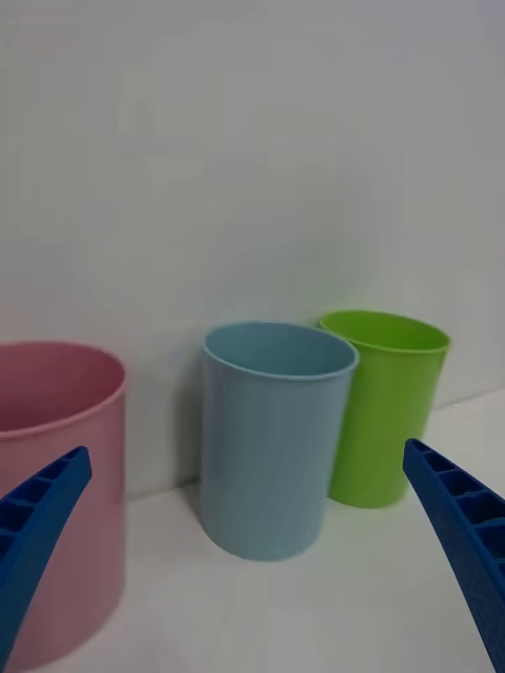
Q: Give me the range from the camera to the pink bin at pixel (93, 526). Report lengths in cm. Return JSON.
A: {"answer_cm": 31.9}
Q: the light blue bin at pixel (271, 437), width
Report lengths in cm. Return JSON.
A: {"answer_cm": 13.9}
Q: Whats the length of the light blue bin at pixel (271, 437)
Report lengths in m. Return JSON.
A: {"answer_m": 0.263}
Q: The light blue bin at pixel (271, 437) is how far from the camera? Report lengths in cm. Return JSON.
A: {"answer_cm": 38.7}
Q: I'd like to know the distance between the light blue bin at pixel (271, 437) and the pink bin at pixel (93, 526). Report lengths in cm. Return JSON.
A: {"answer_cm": 16.6}
